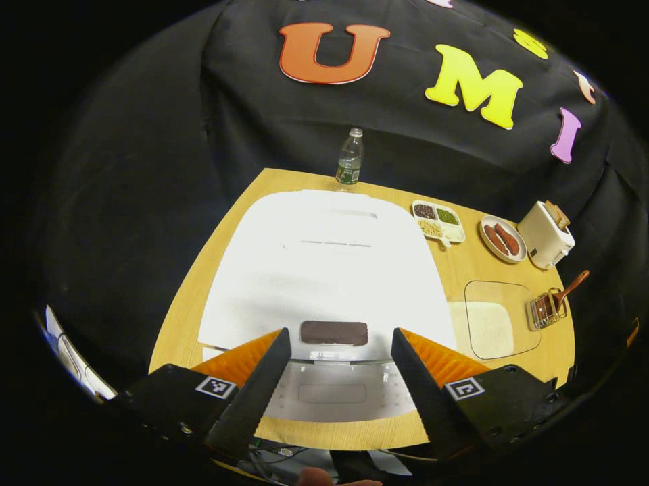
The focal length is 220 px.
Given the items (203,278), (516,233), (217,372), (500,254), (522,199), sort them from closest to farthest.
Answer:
(217,372), (203,278), (500,254), (516,233), (522,199)

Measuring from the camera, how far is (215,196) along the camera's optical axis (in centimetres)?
70.5

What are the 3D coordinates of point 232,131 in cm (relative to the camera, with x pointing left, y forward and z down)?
(31.5, 57.9, -41.6)

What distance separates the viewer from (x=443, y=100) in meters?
0.417

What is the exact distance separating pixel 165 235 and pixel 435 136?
92.1 centimetres

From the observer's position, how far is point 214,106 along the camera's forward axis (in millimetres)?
493

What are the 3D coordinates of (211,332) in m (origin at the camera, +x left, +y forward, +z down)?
(0.102, 0.157, 0.088)

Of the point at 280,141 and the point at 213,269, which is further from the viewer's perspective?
the point at 280,141

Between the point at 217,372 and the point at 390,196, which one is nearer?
the point at 217,372

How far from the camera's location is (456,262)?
0.419 metres

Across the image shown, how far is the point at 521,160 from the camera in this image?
0.468 m

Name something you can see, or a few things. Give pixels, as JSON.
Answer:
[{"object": "closed cooker", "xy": [323, 270]}, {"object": "dark button", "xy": [334, 332]}]

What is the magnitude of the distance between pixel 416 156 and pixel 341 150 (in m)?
0.276

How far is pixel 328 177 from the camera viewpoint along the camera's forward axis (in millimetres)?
622

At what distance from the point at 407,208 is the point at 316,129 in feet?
1.219

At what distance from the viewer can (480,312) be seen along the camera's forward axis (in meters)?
0.303

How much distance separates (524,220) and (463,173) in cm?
29.0

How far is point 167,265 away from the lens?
0.624 meters
